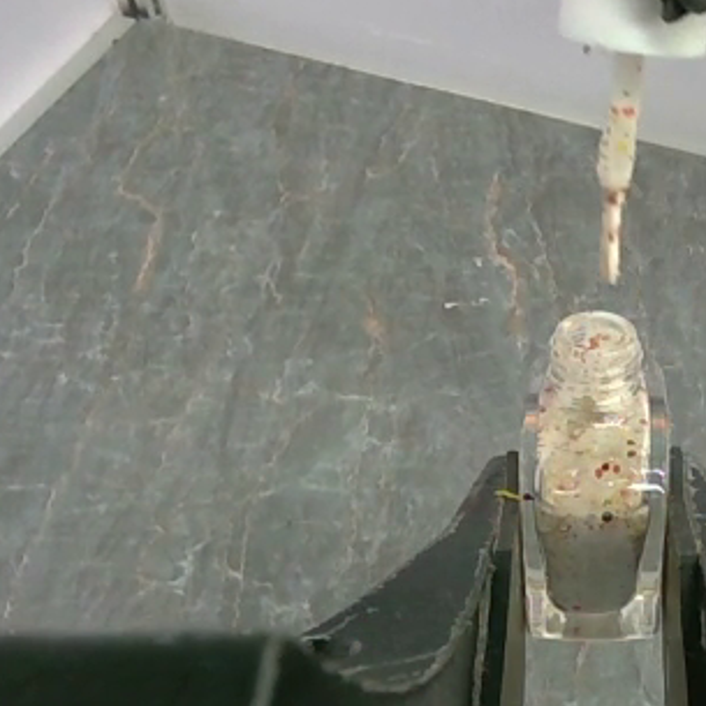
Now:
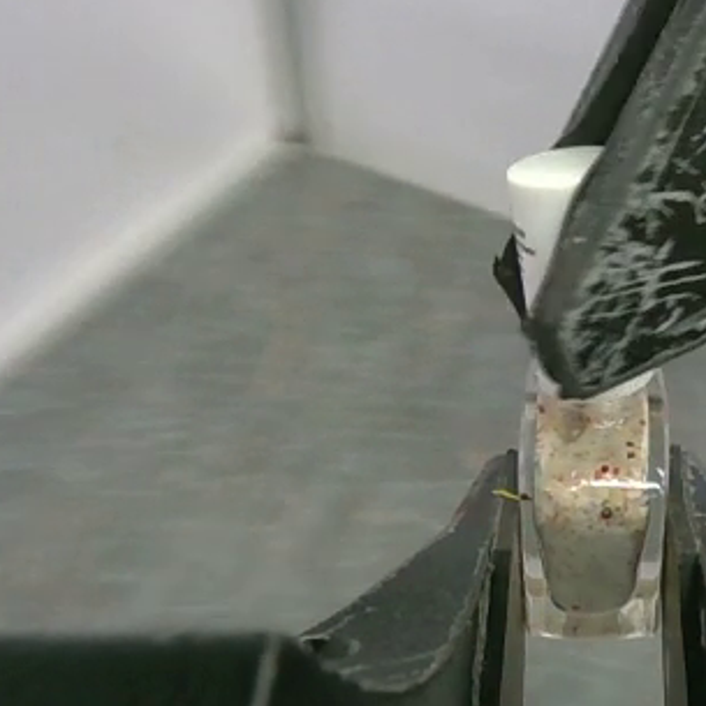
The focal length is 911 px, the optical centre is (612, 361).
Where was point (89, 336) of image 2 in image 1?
out of view
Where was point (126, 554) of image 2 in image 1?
[18, 465]
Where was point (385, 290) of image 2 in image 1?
[253, 164]
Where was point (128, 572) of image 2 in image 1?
[23, 483]
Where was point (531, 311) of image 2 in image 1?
moved
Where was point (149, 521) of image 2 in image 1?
[37, 430]
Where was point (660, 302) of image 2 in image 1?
moved
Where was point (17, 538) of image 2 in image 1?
out of view
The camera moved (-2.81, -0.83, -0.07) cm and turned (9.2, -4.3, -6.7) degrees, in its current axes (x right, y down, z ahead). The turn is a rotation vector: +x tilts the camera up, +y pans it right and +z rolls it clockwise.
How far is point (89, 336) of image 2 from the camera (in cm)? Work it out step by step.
In image 1: out of view, so can't triangulate
Estimated depth ~ 68.5 cm
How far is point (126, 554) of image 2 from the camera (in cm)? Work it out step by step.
In image 1: (18, 465)
Lens distortion: too large to triangulate
Estimated depth ~ 56.2 cm
